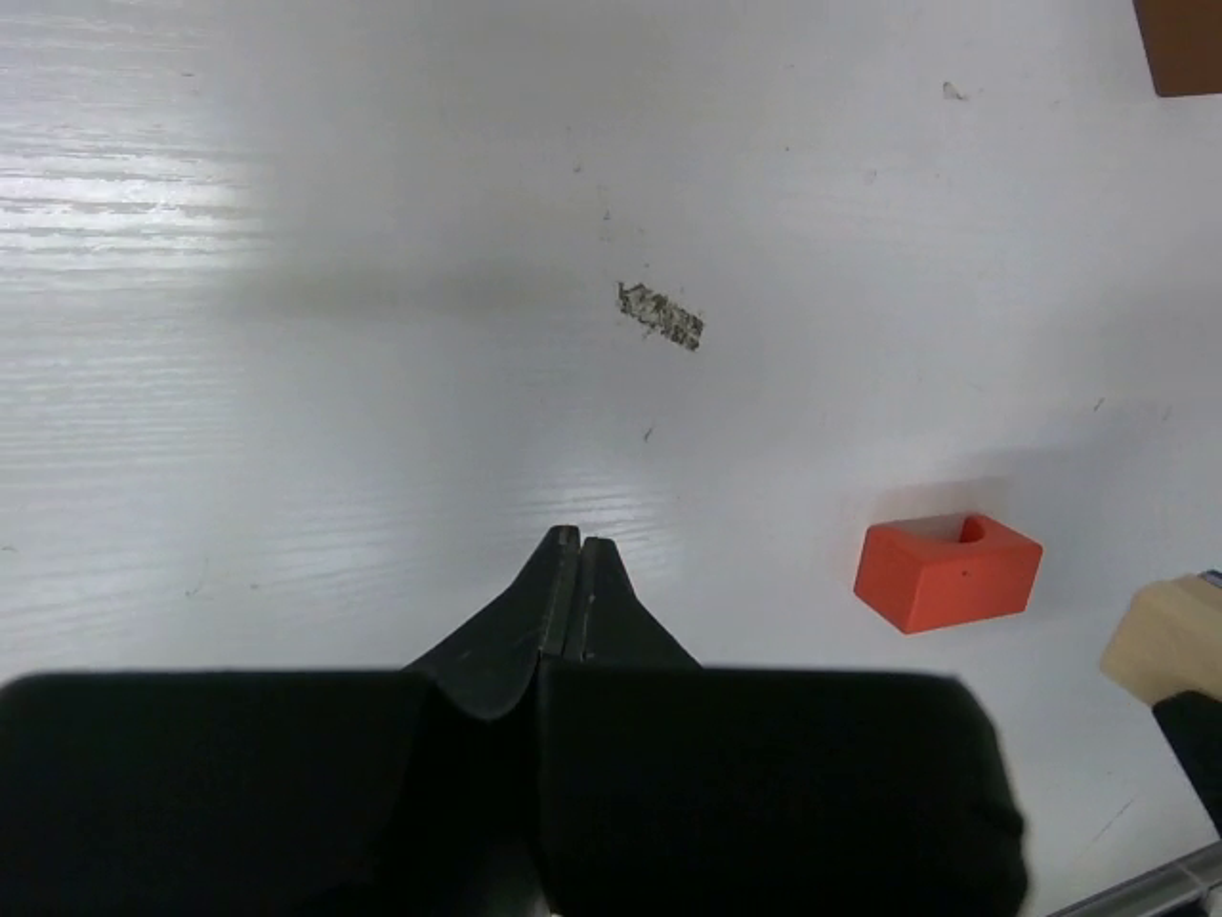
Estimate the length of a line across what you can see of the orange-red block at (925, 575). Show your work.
Physical size: about 6.7 cm
Edge pixels: (857, 582), (1037, 564)
Size in pixels = sqrt((1037 - 857)^2 + (582 - 564)^2) = 181 px
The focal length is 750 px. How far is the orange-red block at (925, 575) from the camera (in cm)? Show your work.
Depth = focal length * physical size / size in pixels = 750 * 6.7 / 181 = 27.8 cm
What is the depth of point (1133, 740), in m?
0.42
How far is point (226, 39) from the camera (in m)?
0.16
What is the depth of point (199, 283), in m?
0.17
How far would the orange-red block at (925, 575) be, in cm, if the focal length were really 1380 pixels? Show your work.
Depth = focal length * physical size / size in pixels = 1380 * 6.7 / 181 = 51.1 cm
